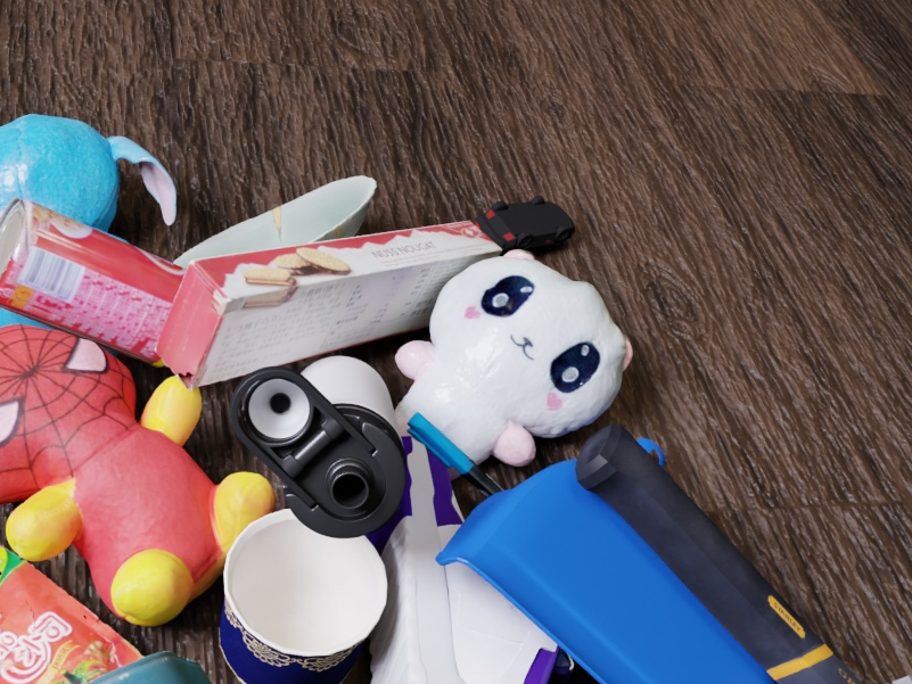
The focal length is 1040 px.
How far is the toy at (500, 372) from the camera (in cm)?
71.9
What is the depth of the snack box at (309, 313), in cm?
69.4
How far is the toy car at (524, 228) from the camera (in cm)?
85.4
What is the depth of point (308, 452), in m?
0.557
